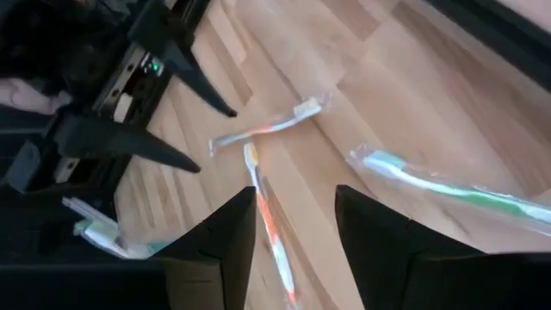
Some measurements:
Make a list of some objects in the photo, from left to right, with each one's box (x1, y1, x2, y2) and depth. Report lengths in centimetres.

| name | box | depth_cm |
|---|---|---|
| orange and white toothbrush | [209, 94, 332, 157] | 28.4 |
| orange and white toothbrush | [244, 142, 300, 310] | 34.4 |
| green and white toothbrush | [356, 151, 551, 224] | 22.4 |

